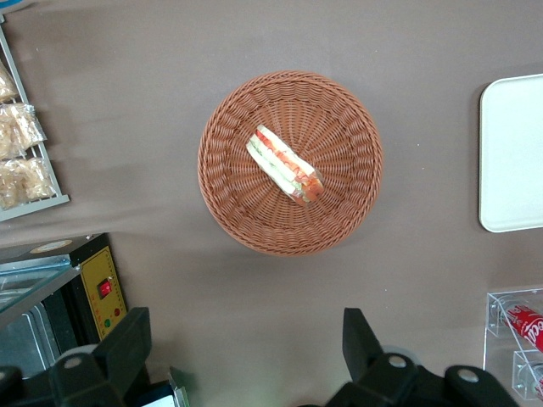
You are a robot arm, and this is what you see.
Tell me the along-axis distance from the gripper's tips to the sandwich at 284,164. About 31.9 cm.
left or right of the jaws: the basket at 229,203 Left.
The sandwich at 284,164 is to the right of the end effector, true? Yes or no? Yes.
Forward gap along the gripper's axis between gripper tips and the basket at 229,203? About 40.1 cm.
